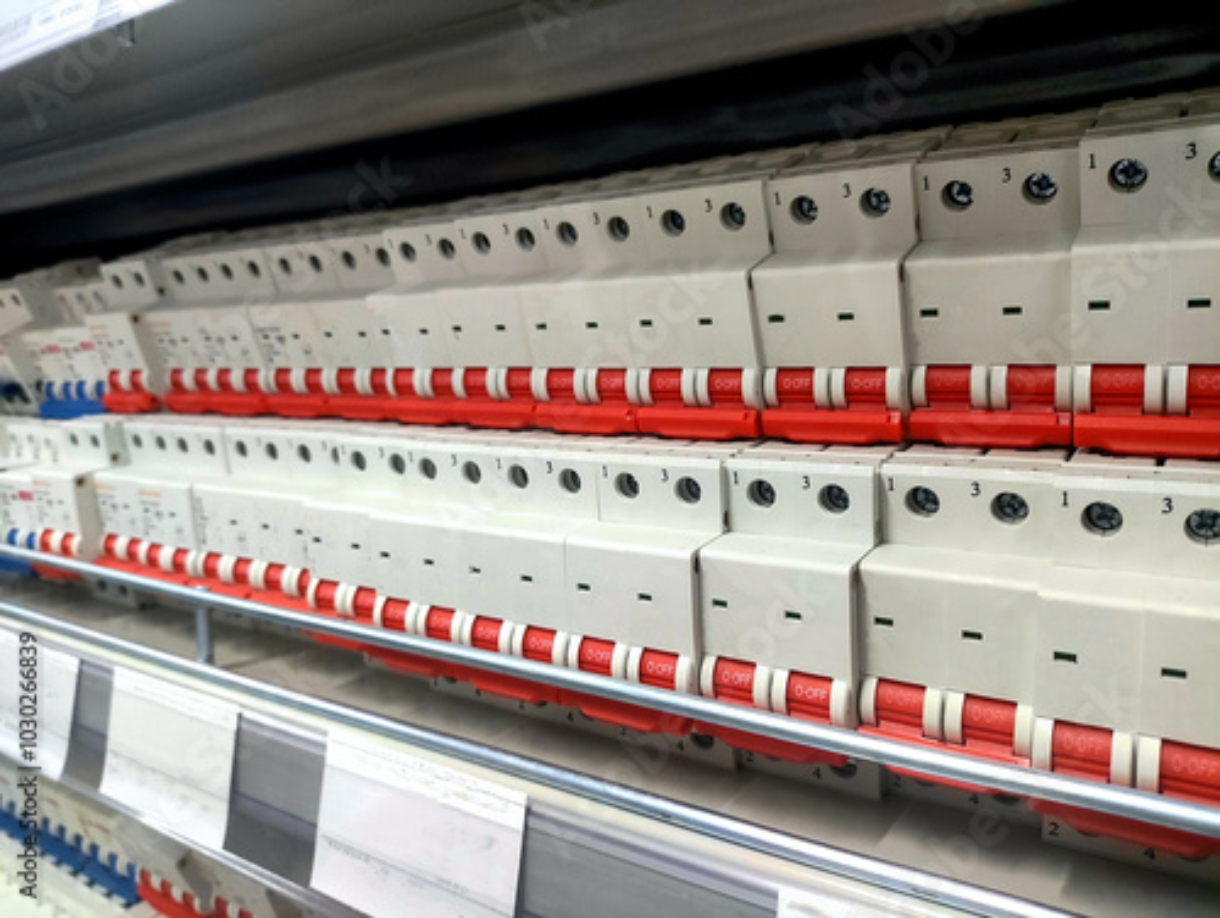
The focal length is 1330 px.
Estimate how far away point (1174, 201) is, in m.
0.344
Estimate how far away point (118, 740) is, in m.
0.487
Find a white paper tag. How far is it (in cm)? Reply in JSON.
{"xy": [172, 755], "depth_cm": 46.8}
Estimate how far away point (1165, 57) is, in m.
0.410
